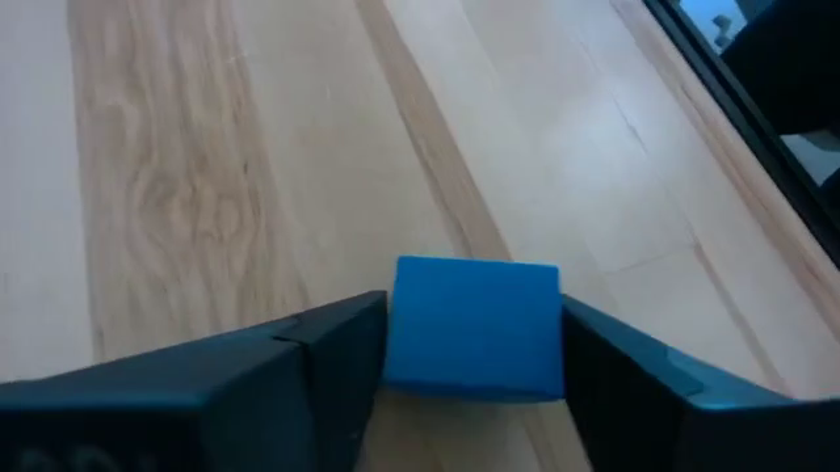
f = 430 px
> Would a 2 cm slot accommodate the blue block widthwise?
no
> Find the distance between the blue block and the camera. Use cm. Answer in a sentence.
The image puts the blue block at a depth of 9.3 cm.
